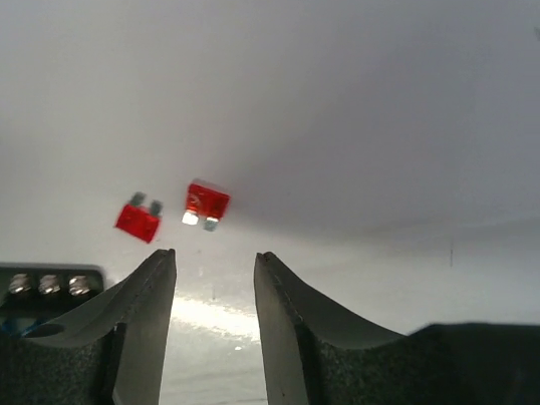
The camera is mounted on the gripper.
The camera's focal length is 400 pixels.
how far from the red blade fuse at <206, 201> are the gripper tips right now
Measure in metres. Number only. 0.037
